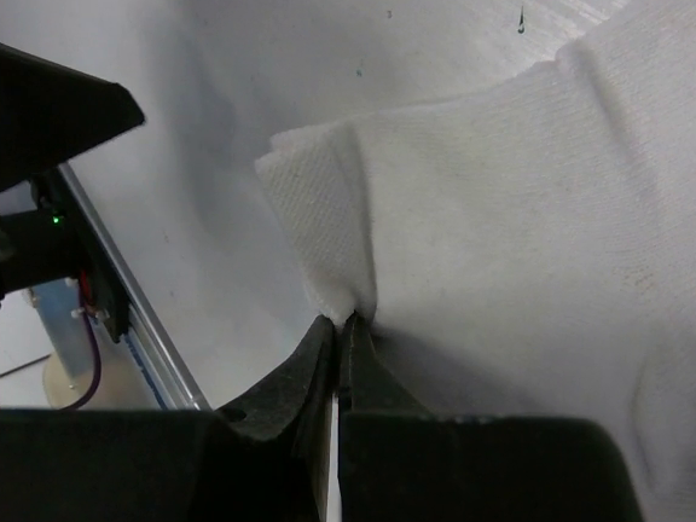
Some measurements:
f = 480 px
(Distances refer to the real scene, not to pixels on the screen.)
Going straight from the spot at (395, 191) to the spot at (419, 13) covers 4.2 cm.
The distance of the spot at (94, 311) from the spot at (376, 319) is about 37.6 cm.
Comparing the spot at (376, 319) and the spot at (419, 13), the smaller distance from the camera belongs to the spot at (419, 13).
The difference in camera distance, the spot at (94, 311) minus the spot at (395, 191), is 30.8 cm.
